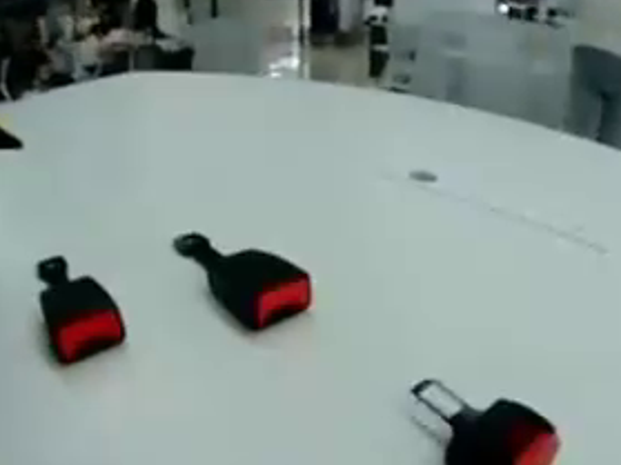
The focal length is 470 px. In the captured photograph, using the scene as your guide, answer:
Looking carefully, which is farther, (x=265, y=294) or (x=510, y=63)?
(x=510, y=63)

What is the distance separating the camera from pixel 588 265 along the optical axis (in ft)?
1.37

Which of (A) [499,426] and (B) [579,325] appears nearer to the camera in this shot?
(A) [499,426]

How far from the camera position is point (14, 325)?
0.29 m

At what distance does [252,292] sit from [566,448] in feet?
0.72

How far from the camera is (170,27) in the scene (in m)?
5.35

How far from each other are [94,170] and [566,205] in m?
0.65

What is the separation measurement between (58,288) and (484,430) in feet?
0.95

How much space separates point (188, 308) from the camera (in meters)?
0.33

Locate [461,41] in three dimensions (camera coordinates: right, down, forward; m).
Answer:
(0.457, -0.567, 1.262)

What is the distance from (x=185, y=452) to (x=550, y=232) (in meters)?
0.44

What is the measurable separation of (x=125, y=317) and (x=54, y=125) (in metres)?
0.83

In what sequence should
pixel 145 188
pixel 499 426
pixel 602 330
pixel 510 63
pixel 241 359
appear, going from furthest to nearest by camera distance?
pixel 510 63, pixel 145 188, pixel 602 330, pixel 241 359, pixel 499 426

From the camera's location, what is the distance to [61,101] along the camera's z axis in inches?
49.72

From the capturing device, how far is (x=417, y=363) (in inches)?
11.24

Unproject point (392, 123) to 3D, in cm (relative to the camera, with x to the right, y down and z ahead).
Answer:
(16.4, -21.4, 89.8)

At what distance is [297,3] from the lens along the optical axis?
553.8 centimetres

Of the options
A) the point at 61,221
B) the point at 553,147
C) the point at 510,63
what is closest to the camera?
the point at 61,221

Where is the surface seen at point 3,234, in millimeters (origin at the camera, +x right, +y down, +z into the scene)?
(-330, -5, 433)

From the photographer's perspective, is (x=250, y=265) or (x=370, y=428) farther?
(x=250, y=265)

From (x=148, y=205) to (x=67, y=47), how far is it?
5.37m

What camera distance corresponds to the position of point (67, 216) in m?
0.48

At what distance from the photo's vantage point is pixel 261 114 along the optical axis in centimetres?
93.3
